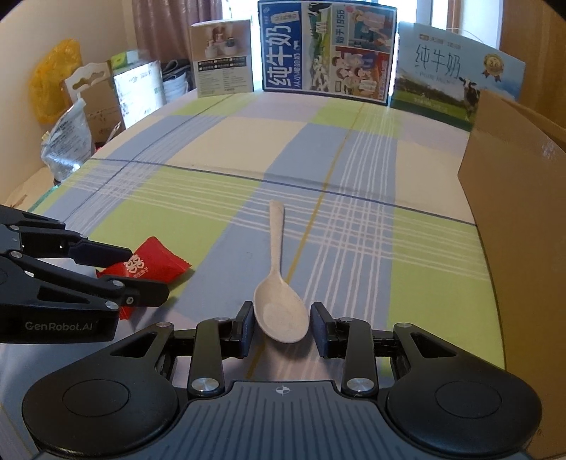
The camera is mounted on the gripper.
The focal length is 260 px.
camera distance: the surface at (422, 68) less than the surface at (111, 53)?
yes
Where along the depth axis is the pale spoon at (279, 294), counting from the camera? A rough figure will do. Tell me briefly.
Depth: 163 mm.
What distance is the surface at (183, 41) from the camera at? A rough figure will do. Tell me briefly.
It's roughly 1184 mm from the lens.
